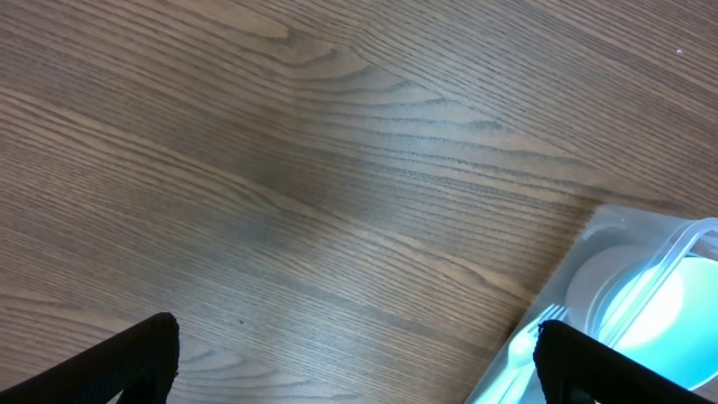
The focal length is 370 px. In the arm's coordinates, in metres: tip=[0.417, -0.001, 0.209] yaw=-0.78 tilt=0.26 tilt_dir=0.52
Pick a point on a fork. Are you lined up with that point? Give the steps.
Fork: at (522, 343)
Spot straight below the gripper: (340, 191)
Gap right in the image ≈ 0.168 m
Gap up in the image ≈ -0.143 m
Image right, in the arm's axes = (cos(yaw), sin(yaw)) = (cos(-0.78), sin(-0.78)) = (0.711, -0.703)
Image up, in the arm's axes = (-sin(yaw), cos(yaw)) = (0.703, 0.711)
Move = gap right × image right + gap up × image up = 0.168 × (0.711, -0.703) + (-0.143) × (0.703, 0.711) = (0.019, -0.220) m
Target = tip + move = (0.417, -0.001) + (0.019, -0.220) = (0.436, -0.221) m
Length of the move = √(0.019² + (-0.220)²) = 0.221 m
Lined up (within 0.02 m)? 0.221 ≥ 0.02, so no
